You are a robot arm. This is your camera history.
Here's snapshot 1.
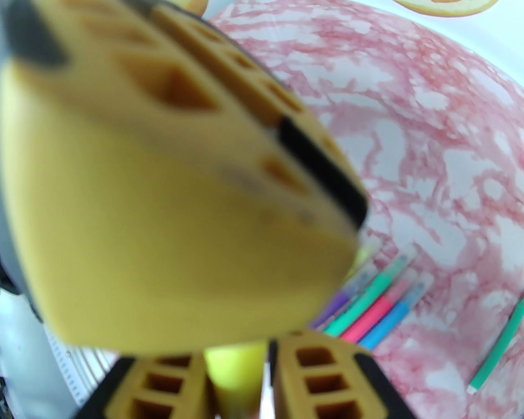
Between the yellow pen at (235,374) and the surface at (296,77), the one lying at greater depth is the surface at (296,77).
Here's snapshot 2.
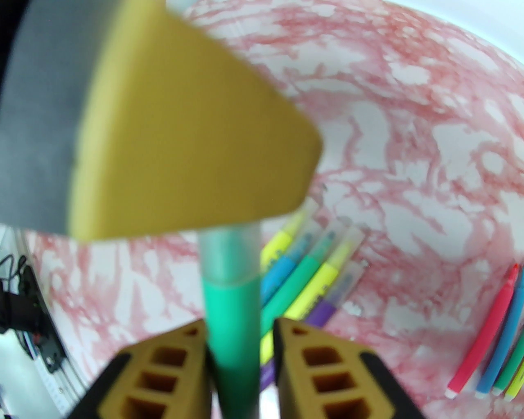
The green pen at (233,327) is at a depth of 6.3 cm.
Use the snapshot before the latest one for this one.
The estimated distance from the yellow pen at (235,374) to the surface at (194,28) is 8.3 cm.
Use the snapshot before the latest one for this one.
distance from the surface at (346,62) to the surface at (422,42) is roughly 15.0 cm
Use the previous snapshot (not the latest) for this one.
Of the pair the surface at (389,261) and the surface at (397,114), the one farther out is the surface at (397,114).
